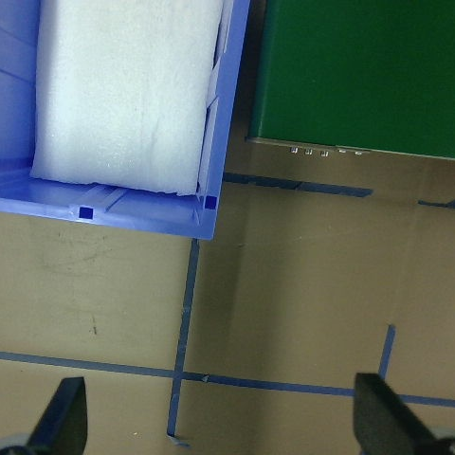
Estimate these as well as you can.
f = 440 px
you're the gripper. is the blue plastic bin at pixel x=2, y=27 less than 20 centimetres from your fingertips?

No

Would moving the gripper 50 centimetres in its pointing direction leave it still before the white foam sheet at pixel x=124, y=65?

No

What's the horizontal offset of the white foam sheet from the tool tip in this view? Use a full sentence.

Compared with the fingertips, the white foam sheet sits off to the side by 7 centimetres left.

